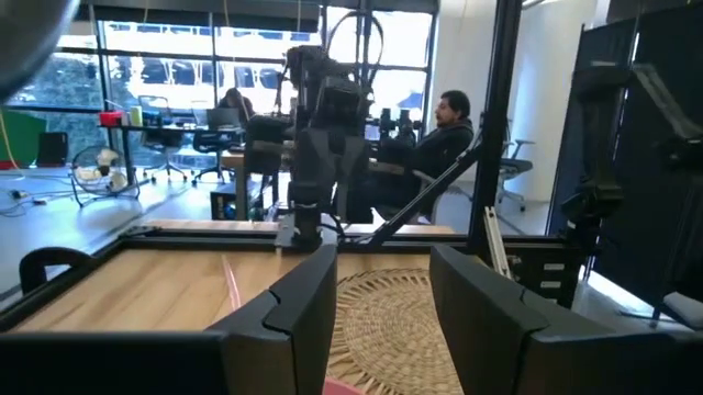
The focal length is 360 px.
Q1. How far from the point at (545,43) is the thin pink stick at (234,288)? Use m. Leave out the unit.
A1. 3.95

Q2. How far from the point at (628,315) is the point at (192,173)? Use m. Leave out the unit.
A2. 4.35

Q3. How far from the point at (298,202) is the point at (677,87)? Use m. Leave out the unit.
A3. 2.21

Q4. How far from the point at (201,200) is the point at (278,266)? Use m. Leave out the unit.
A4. 3.63

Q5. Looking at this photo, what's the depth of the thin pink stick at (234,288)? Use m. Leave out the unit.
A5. 0.59

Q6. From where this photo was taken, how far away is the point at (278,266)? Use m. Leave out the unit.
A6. 0.67

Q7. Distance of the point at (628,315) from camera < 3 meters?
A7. Yes

